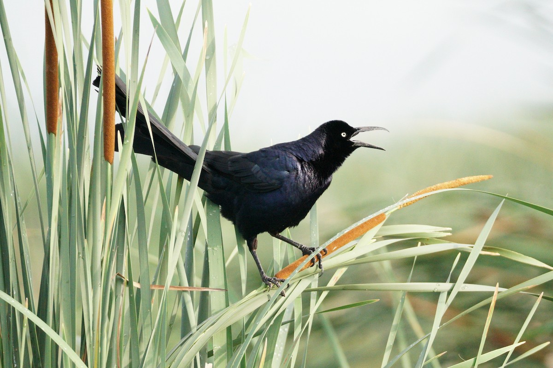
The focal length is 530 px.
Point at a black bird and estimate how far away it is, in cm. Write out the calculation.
Location: (254, 175)
Endpoints: (117, 148), (325, 188)
Size in the image = sqrt((325 - 117)^2 + (188 - 148)^2) = 212 px
Real size ≈ 27.0 cm
Depth = focal length * real size / size in the image = 530 * 27.0 / 212 = 67.5 cm
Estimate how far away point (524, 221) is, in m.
0.824
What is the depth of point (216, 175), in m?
0.679
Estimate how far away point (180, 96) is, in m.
0.550
